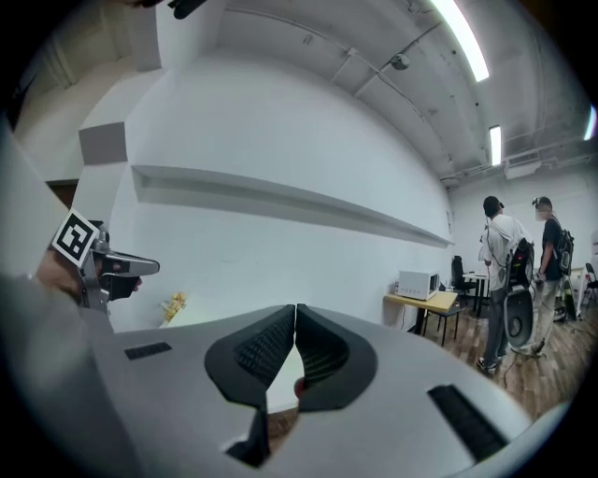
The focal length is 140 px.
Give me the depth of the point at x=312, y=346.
81 millimeters.
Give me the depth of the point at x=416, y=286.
1031 millimeters.
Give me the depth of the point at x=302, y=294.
903 millimeters.
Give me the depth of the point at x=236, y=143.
664 millimeters.
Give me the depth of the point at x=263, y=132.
739 millimeters.
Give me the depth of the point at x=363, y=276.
1160 millimeters.
